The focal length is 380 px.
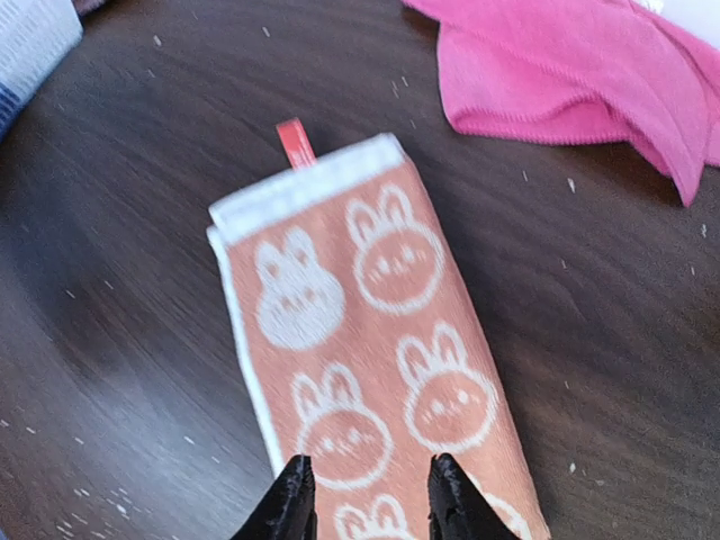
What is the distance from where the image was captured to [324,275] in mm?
202

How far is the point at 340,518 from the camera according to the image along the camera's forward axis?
0.17 metres

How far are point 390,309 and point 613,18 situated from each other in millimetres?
241

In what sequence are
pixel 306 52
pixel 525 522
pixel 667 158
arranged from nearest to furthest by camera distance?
pixel 525 522, pixel 667 158, pixel 306 52

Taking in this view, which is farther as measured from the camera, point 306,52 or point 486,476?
point 306,52

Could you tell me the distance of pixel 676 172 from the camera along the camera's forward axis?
186 mm

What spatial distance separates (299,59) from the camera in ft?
0.89

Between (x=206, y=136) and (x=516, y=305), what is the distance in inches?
9.67

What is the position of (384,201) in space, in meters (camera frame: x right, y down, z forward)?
(0.010, -0.035, 0.204)

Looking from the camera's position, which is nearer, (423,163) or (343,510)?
(343,510)

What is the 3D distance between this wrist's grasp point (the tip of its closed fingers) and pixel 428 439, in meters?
0.10

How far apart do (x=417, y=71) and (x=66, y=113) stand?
0.38 meters

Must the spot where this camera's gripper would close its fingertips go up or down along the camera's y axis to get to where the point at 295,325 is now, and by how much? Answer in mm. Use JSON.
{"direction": "up", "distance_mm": 24}

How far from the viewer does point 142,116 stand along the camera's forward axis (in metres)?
0.28

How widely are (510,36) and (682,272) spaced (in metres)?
0.20

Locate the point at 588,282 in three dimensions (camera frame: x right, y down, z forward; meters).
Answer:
(0.131, 0.009, 0.199)

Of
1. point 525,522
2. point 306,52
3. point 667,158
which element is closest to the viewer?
point 525,522

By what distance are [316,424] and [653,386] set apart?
19.8 centimetres

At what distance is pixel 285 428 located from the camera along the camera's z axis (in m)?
0.19

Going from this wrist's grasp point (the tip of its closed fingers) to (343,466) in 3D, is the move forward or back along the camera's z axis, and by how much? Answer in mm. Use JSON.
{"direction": "forward", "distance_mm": 85}

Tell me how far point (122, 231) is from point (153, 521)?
21.3 cm

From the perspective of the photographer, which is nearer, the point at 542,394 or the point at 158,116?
the point at 542,394

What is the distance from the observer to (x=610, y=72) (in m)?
0.18

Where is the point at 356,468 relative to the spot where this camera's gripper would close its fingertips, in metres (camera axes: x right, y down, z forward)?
(-0.007, 0.048, 0.084)

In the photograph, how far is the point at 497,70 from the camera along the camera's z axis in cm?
22.4

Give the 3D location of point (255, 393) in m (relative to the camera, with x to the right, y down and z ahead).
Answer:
(-0.060, 0.068, 0.194)

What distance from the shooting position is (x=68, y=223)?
0.26 metres
